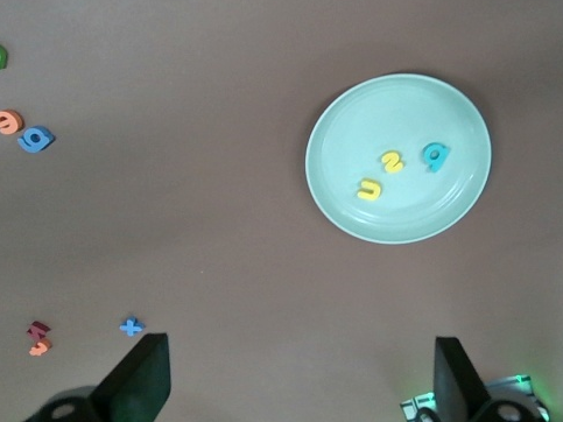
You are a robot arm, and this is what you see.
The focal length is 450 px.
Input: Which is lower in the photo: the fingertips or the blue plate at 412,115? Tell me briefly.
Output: In the photo, the fingertips appear lower than the blue plate at 412,115.
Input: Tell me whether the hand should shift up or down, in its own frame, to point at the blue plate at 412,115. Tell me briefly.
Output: Shift up.
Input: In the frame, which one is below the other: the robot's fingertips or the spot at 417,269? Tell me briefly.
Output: The robot's fingertips appear below the spot at 417,269 in the frame.
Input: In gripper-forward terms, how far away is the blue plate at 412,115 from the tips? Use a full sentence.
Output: Depth-wise, along the approach, the blue plate at 412,115 lies in front of the fingers by 32.8 cm.
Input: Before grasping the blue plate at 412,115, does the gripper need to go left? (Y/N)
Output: N
